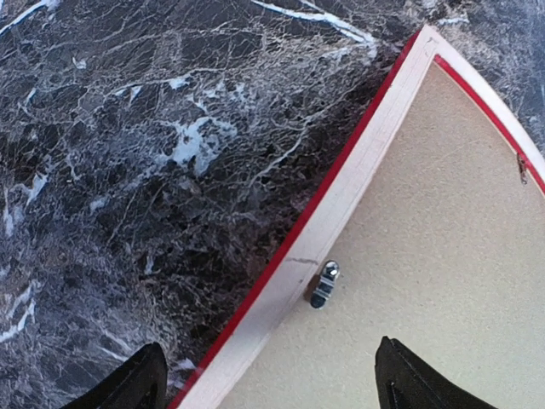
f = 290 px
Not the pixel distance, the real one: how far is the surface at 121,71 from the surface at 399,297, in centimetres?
About 19.6 centimetres
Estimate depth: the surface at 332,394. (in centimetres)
About 14.1 centimetres
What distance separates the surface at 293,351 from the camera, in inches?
About 5.5 inches
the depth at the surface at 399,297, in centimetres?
About 14.7 centimetres
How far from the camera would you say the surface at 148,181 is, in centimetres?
About 13.3 centimetres
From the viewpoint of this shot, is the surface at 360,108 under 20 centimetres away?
Yes
